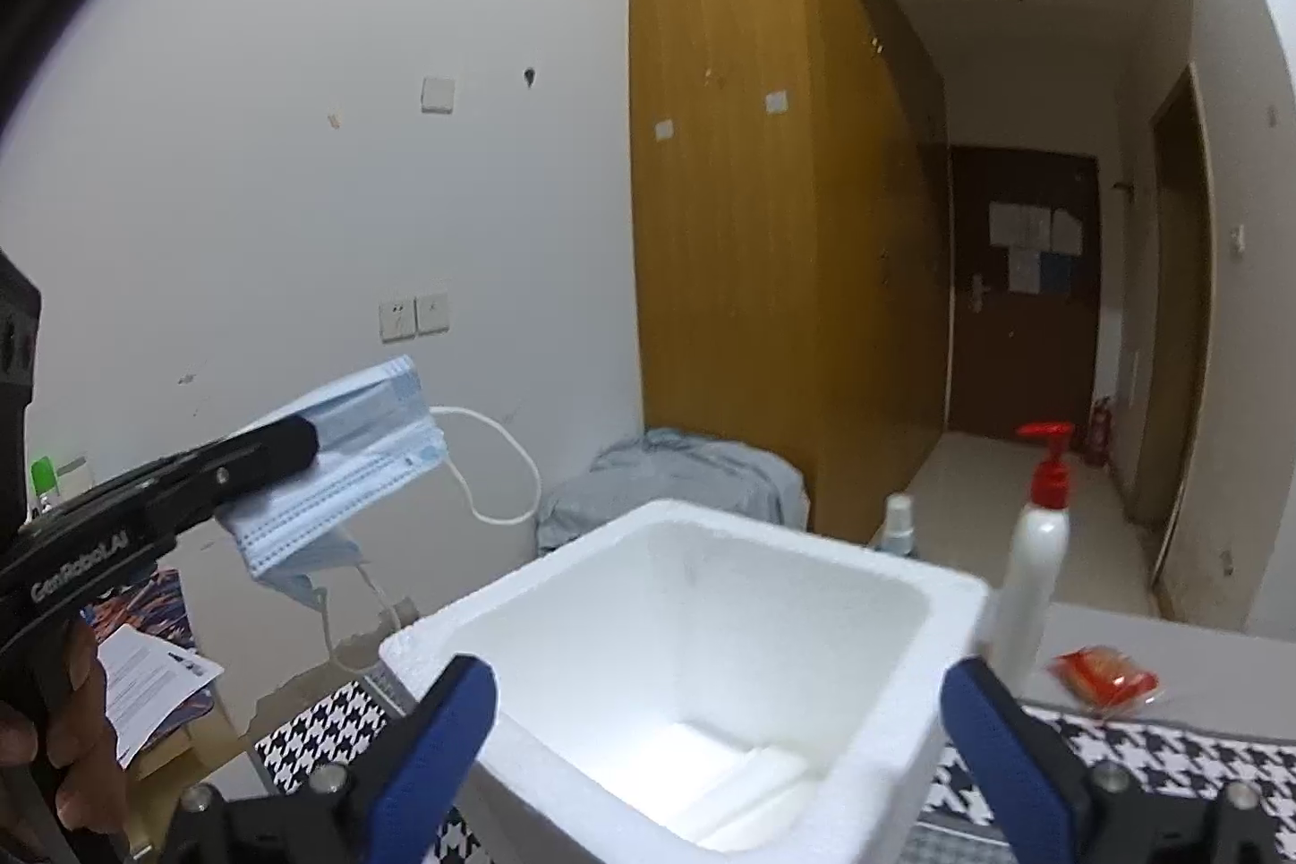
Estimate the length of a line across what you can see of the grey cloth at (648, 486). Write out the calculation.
Actual size: about 68.8 cm
Edge pixels: (544, 496), (799, 472)
Size in pixels = sqrt((799 - 544)^2 + (496 - 472)^2) = 256 px
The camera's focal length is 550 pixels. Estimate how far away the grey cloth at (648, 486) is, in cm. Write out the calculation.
Distance from the camera = focal length * actual size / size in pixels = 550 * 68.8 / 256 = 147.8 cm
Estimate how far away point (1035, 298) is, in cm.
300.6
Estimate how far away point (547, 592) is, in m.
0.23
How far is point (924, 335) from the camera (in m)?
2.63
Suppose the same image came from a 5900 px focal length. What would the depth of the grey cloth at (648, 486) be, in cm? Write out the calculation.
Distance from the camera = focal length * actual size / size in pixels = 5900 * 68.8 / 256 = 1585.6 cm
